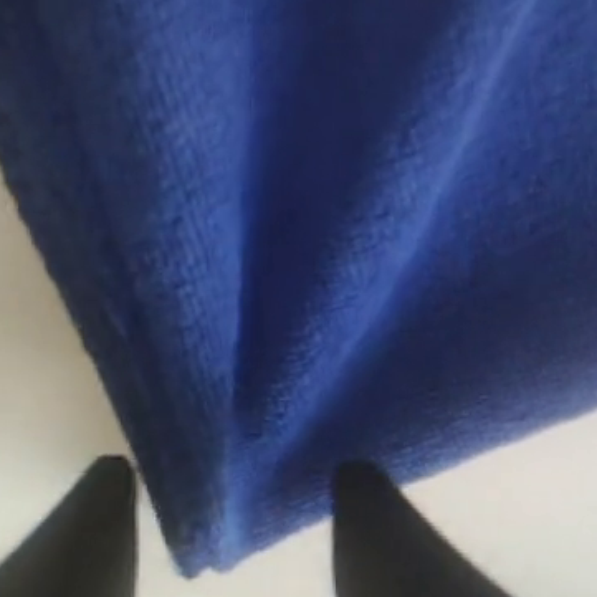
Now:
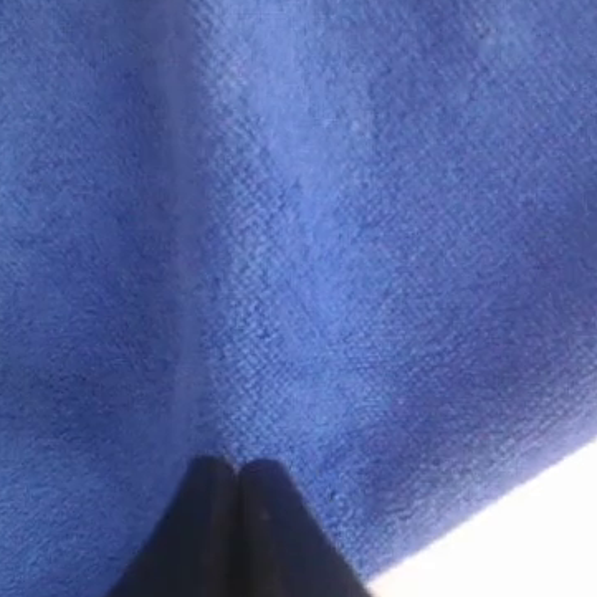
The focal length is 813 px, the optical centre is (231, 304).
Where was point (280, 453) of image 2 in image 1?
moved
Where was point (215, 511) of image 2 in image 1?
on the gripper
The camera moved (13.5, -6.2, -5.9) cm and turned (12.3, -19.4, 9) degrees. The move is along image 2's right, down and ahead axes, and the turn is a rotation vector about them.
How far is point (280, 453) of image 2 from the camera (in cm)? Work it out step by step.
In image 1: it moved, so can't triangulate
Estimated depth: about 11.9 cm
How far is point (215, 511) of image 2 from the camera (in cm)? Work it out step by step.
In image 1: it moves with the camera, so can't triangulate
Estimated depth: about 9.8 cm
